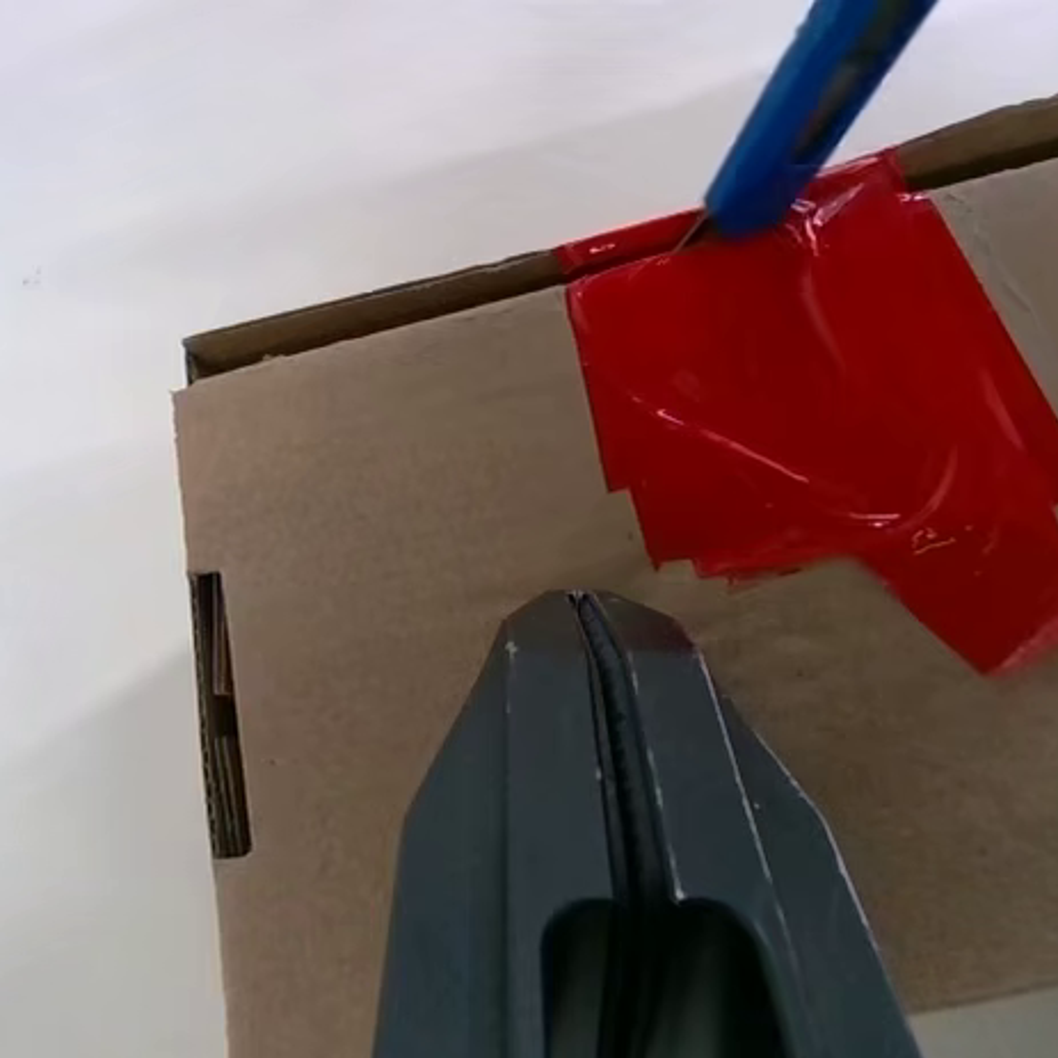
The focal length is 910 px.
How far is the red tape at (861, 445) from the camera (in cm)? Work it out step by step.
True size ≈ 4.9 cm
Edge pixels: (645, 538), (1029, 373)
Size in the image = sqrt((1029 - 645)^2 + (538 - 373)^2) = 418 px
Distance = focal length * true size / size in the image = 910 * 4.9 / 418 = 10.7 cm
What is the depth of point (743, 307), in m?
0.11
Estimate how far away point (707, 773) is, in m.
0.07
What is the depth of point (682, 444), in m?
0.11
